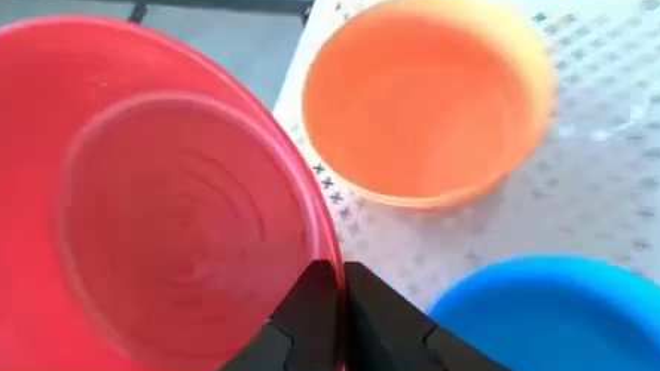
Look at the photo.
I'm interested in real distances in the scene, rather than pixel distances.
Next, the distance between the spot at pixel (516, 284) and the spot at pixel (503, 11).

129 millimeters.

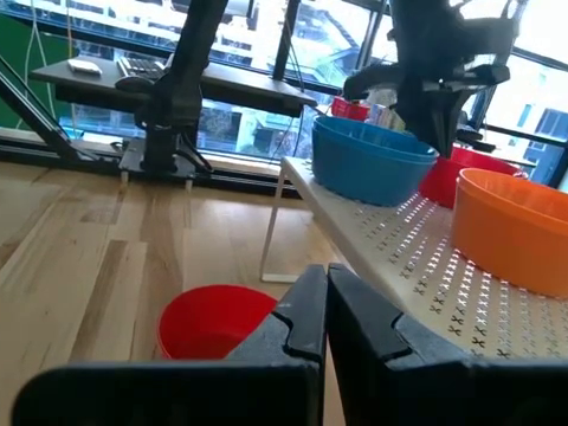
Next, the distance between the spot at pixel (38, 44) and the spot at pixel (70, 289).

3090 millimeters.

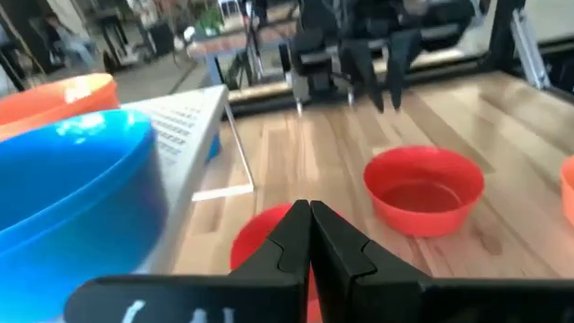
Next, the distance between the spot at pixel (438, 137) and the spot at pixel (492, 170).

100 millimeters.

